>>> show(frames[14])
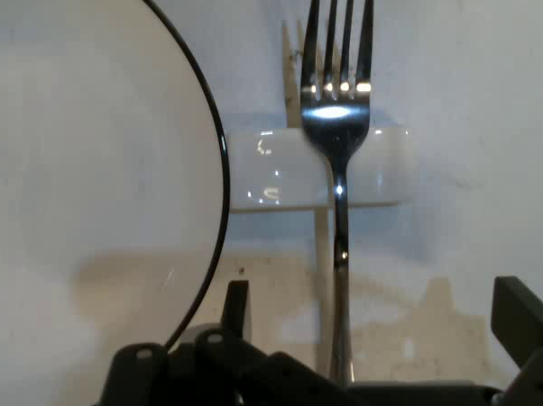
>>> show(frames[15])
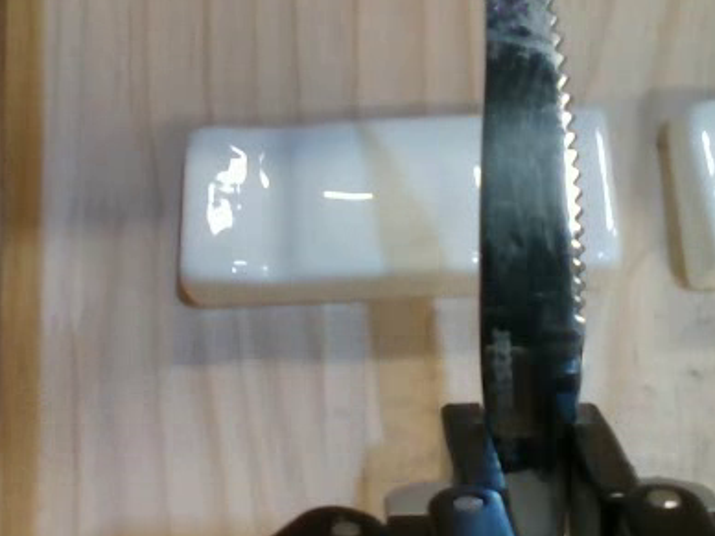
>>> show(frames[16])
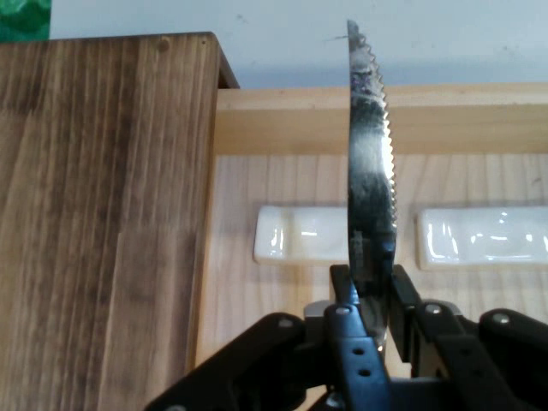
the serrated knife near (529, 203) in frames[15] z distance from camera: 163mm.
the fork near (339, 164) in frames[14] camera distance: 208mm.
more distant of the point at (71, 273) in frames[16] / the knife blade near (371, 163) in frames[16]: The point at (71, 273) in frames[16].
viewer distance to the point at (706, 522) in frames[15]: 135mm.
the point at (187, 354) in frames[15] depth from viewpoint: 281mm.
